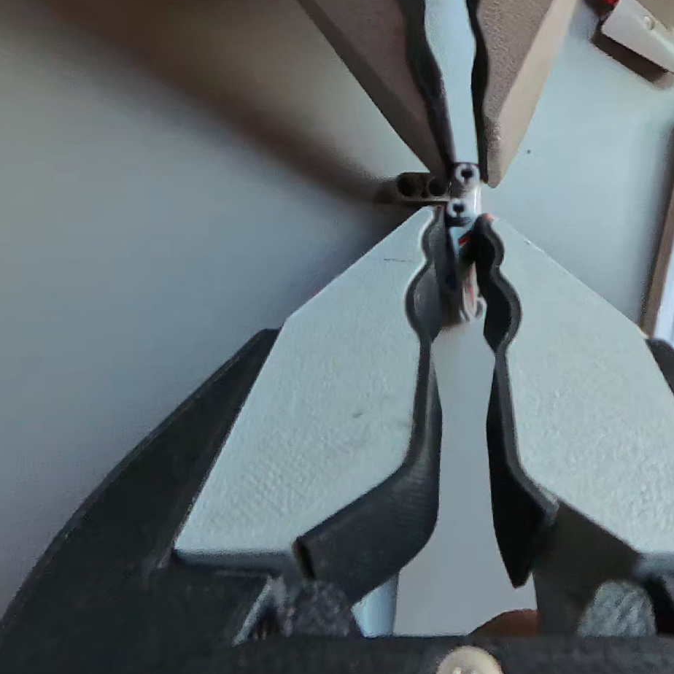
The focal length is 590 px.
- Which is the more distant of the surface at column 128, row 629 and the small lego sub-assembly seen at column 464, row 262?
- The small lego sub-assembly seen at column 464, row 262
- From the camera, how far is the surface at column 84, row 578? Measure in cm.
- 7.2 centimetres
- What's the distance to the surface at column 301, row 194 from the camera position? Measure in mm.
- 147 millimetres
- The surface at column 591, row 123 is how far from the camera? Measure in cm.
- 16.0 centimetres
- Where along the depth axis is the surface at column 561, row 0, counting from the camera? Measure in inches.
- 3.8 inches
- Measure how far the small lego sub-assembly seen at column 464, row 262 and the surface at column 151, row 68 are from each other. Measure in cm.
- 8.3 centimetres
